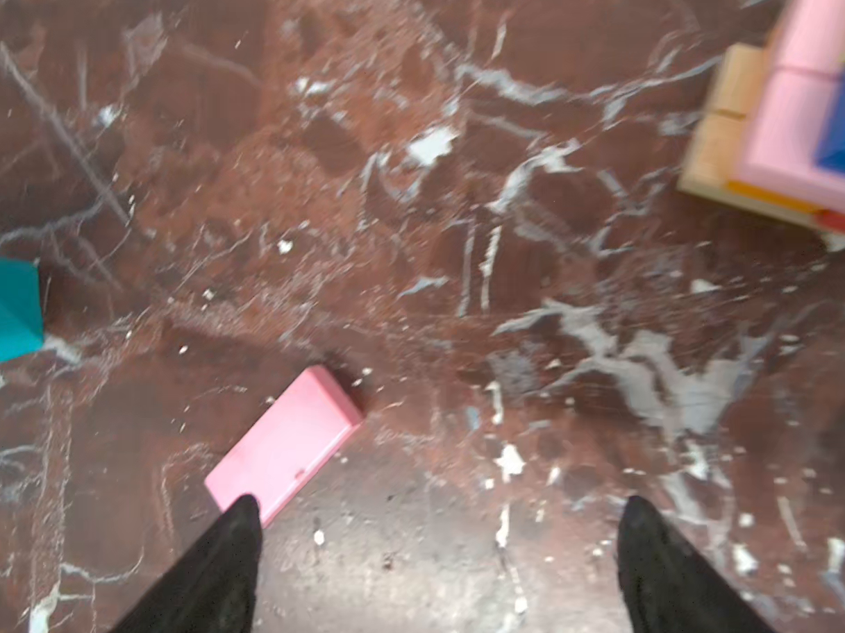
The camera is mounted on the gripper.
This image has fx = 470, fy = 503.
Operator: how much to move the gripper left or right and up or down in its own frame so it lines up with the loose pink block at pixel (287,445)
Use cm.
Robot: To center the loose pink block at pixel (287,445) on the tool axis, the gripper moves 5.6 cm left and 6.0 cm down.
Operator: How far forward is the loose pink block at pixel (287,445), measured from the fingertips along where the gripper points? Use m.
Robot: 0.071 m in the pointing direction.
